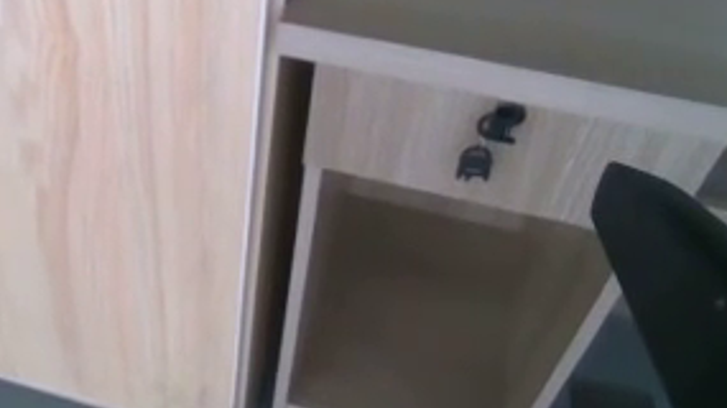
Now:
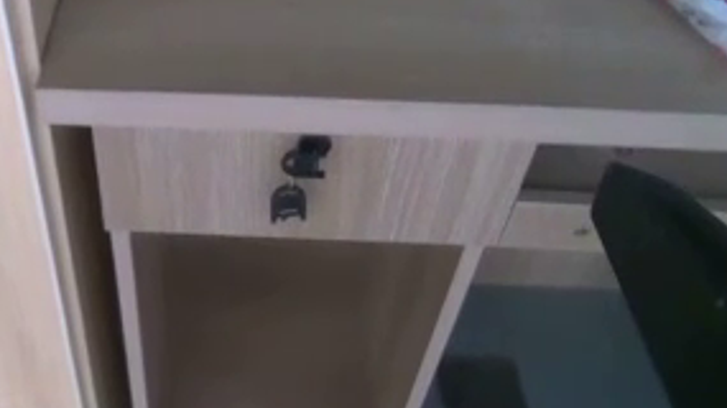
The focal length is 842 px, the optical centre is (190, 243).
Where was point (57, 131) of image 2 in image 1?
[284, 63]
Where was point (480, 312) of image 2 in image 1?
[628, 342]
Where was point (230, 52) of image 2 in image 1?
[450, 19]
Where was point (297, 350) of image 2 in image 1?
[438, 335]
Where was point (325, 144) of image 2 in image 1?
[520, 113]
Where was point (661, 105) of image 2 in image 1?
out of view
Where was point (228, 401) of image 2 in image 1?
[364, 366]
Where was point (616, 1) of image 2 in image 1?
out of view
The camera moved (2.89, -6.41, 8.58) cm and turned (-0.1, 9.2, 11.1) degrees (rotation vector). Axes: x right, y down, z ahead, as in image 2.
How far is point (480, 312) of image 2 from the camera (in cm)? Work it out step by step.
In image 1: (628, 342)
Lens distortion: small
Without the rotation = (628, 342) rotated by (0.1, -9.2, -11.1) degrees = (479, 266)
Disparity in y = 266 − 312 = -46 px
Pixels from centre = 266 − 243 = 23 px
Depth = (focal length × move down − pixels from centre × move ahead) ÷ disparity = (842 × (-6.41) − 23 × 8.58) ÷ (-46) = (-5397.22 − 197.34) ÷ (-46) = -5594.56 ÷ (-46) = 121.6 cm
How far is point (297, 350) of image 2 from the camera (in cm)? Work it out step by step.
In image 1: (438, 335)
Lens distortion: small
Without the rotation = (438, 335) rotated by (0.1, -9.2, -11.1) degrees = (310, 295)
Disparity in y = 295 − 350 = -55 px
Pixels from centre = 295 − 243 = 52 px
Depth = (focal length × move down − pixels from centre × move ahead) ÷ disparity = (842 × (-6.41) − 52 × 8.58) ÷ (-55) = (-5397.22 − 446.16) ÷ (-55) = -5843.38 ÷ (-55) = 106.2 cm
